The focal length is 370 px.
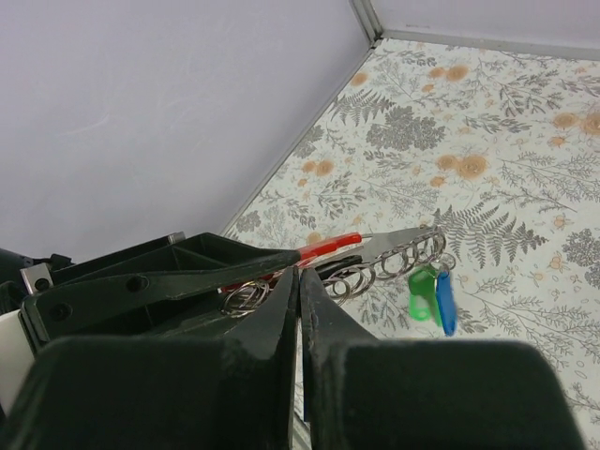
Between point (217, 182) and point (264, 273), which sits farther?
point (217, 182)

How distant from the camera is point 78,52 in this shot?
0.567m

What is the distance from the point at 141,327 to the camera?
0.188 meters

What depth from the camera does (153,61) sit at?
0.636m

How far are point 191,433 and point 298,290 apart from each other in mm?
91

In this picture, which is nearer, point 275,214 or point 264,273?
point 264,273

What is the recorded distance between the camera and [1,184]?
58.3cm

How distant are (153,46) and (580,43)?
0.700m

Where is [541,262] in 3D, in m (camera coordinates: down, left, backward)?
(0.043, -0.306, -0.466)

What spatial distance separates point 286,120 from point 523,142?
1.636ft

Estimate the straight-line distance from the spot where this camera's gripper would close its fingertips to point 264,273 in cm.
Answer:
3.9

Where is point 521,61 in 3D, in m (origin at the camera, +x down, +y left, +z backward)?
(-0.288, -0.375, -0.623)

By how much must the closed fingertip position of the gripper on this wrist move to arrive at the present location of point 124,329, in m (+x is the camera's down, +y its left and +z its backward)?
(0.032, 0.089, -0.033)

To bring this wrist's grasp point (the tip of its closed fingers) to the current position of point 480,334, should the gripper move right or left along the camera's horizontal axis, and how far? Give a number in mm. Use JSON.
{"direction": "right", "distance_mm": 227}

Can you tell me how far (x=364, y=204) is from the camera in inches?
25.67

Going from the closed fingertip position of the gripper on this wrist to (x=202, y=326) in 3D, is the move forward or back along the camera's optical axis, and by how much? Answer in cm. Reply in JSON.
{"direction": "forward", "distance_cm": 3.0}

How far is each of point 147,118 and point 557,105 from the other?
685 millimetres

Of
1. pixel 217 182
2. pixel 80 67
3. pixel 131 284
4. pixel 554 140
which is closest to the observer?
pixel 131 284

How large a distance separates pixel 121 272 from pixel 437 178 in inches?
20.82

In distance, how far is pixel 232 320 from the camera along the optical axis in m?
0.181

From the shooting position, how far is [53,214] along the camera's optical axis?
64.8 cm

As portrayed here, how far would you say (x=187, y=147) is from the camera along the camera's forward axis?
2.437ft

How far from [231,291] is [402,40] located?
0.797m

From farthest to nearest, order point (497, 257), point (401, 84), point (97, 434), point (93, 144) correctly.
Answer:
point (401, 84)
point (93, 144)
point (497, 257)
point (97, 434)

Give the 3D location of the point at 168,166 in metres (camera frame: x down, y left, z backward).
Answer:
(-0.126, 0.272, -0.737)

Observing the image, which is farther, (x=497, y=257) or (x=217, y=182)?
(x=217, y=182)

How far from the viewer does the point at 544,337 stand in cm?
42.9
